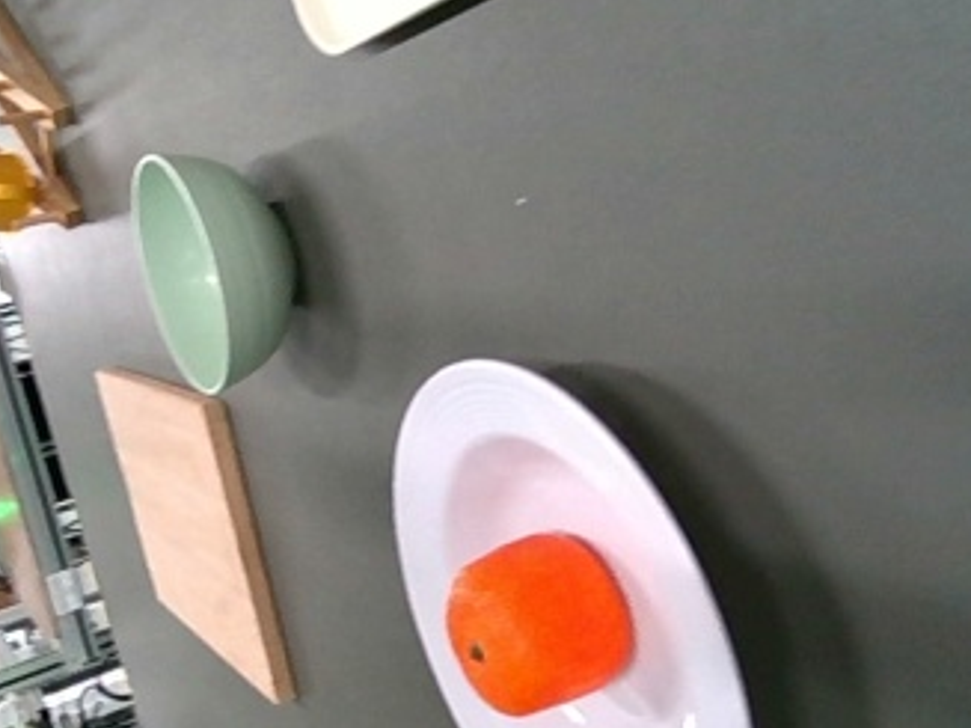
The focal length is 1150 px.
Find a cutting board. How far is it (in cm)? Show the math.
Pixel: (173, 441)
Edge pixels: (157, 381), (236, 671)
Size in the image = √((236 − 157)² + (671 − 381)²) = 301 px
Physical size ≈ 24.5 cm
Distance from the camera = focal length × physical size ÷ size in the image = 1150 × 24.5 ÷ 301 = 93.6 cm
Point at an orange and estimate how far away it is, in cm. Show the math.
Pixel: (538, 610)
Edge pixels: (462, 661), (616, 584)
Size in the image = √((616 − 462)² + (661 − 584)²) = 172 px
Physical size ≈ 6.4 cm
Distance from the camera = focal length × physical size ÷ size in the image = 1150 × 6.4 ÷ 172 = 42.8 cm
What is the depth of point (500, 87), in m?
0.42
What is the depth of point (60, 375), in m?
1.32
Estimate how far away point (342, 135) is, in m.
0.53
